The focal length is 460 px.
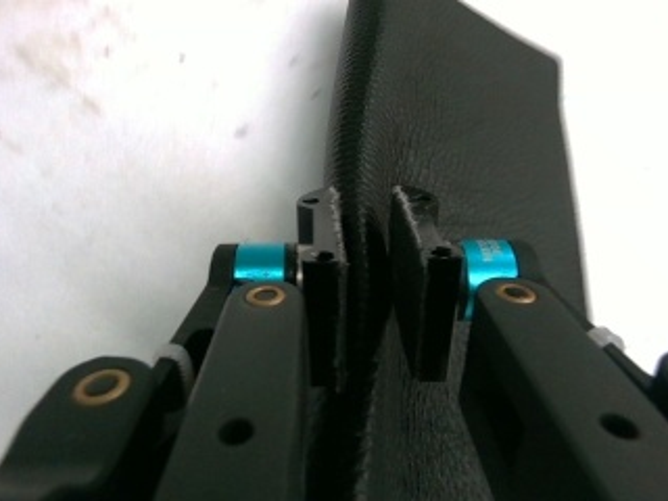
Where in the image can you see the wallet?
(470, 115)

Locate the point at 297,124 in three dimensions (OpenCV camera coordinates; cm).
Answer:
(-1.2, -4.1, 14.8)

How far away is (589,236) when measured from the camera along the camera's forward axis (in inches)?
6.97

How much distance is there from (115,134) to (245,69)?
0.048m

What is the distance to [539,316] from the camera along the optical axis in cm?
7.1

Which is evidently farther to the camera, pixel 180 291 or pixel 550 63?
pixel 550 63

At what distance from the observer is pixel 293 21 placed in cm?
16.5

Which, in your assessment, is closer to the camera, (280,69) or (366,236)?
(366,236)

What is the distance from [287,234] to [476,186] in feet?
0.242

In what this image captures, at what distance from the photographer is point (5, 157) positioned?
0.112 m

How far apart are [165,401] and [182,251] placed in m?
0.062

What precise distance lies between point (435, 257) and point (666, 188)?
0.606 ft

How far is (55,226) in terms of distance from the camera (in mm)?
110

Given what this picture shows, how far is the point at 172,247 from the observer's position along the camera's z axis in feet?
0.388

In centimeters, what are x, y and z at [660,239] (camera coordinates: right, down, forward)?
(13.7, -0.5, 19.2)

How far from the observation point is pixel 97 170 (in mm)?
119

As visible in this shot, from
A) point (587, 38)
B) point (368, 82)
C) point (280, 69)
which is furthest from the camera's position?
point (587, 38)

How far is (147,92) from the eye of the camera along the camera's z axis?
0.133m
